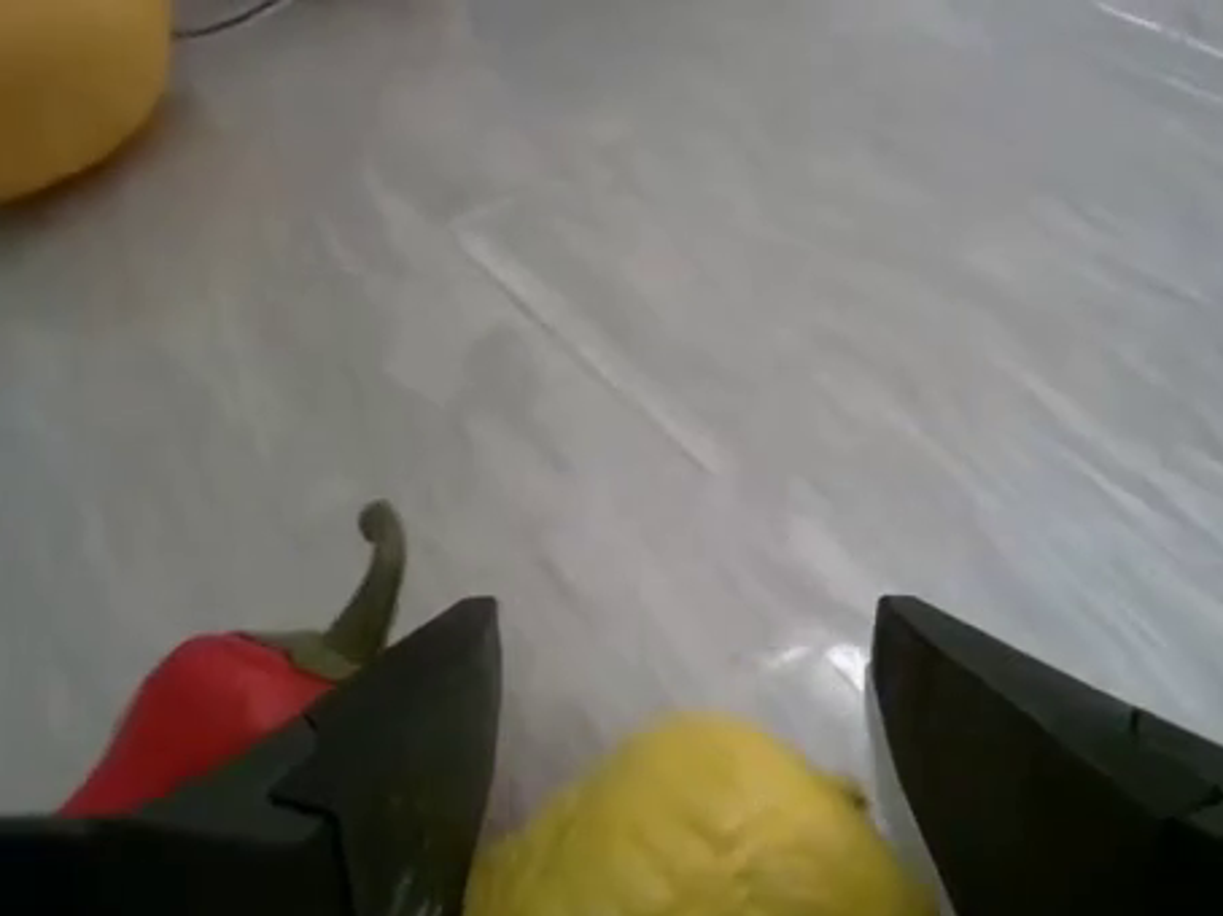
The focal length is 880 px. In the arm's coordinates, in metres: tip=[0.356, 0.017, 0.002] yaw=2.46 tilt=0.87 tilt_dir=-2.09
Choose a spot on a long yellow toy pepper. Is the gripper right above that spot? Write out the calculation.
Long yellow toy pepper: at (690, 849)
Spot straight below the gripper: (696, 676)
Gap right in the image ≈ 0.000 m
Gap up in the image ≈ -0.026 m
Image right, in the arm's axes = (cos(yaw), sin(yaw)) = (cos(2.46), sin(2.46)) = (-0.777, 0.630)
Image up, in the arm's axes = (-sin(yaw), cos(yaw)) = (-0.630, -0.777)
Move = gap right × image right + gap up × image up = 0.000 × (-0.777, 0.630) + (-0.026) × (-0.630, -0.777) = (0.016, 0.020) m
Goal = tip + move = (0.356, 0.017) + (0.016, 0.020) = (0.372, 0.037) m
Distance to move = √(0.016² + 0.020²) = 0.026 m
Lined up (within 0.02 m)? 0.026 ≥ 0.02, so no
